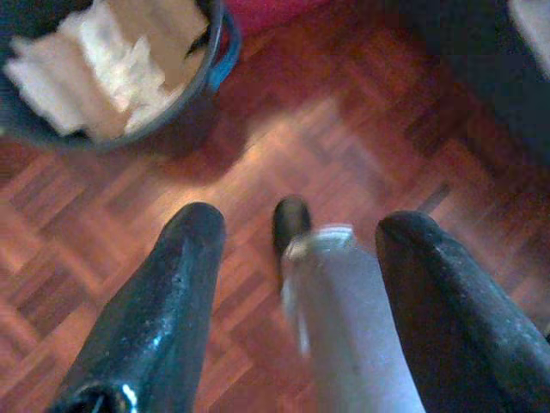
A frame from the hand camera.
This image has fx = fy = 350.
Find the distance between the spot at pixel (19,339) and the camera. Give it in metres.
The camera is 0.608 m from the spot at pixel (19,339).
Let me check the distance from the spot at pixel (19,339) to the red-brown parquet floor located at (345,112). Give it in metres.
The distance is about 0.712 m.
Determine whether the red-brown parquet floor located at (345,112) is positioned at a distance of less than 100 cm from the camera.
Yep
